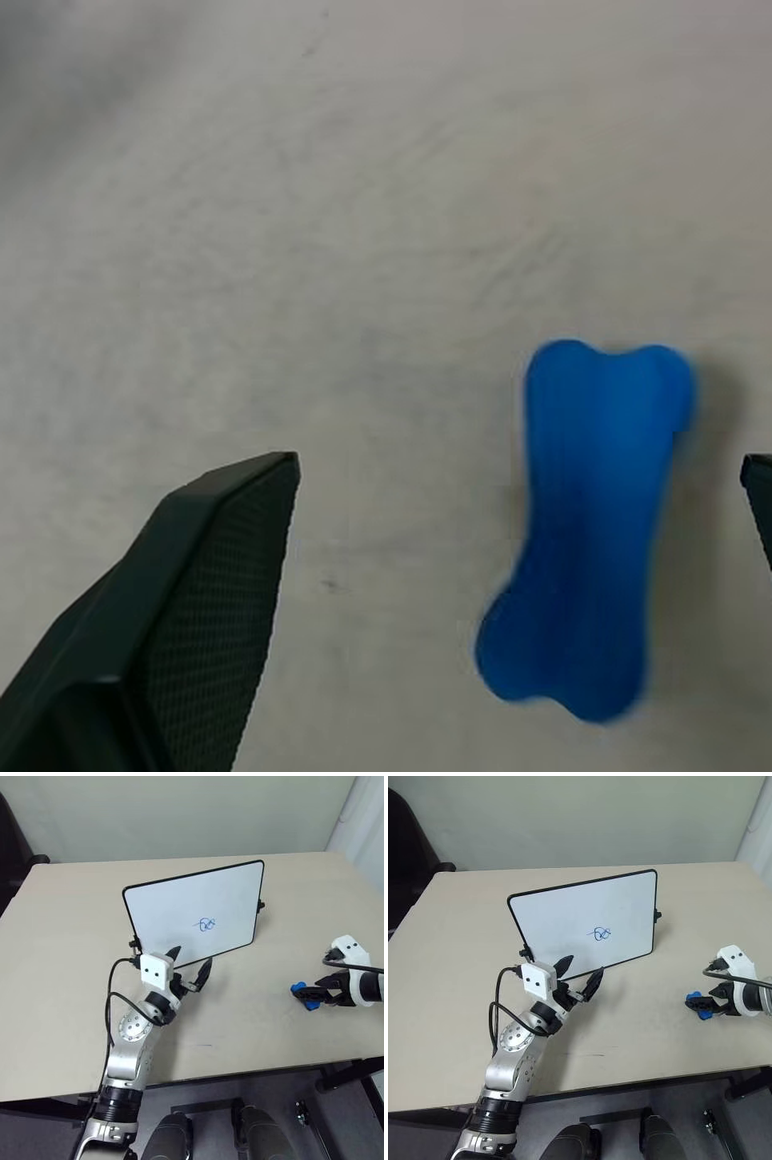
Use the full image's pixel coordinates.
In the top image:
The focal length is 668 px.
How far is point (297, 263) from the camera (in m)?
0.18
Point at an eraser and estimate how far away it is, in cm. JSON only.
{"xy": [588, 525], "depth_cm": 12.6}
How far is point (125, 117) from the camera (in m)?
0.20
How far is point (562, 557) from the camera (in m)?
0.13
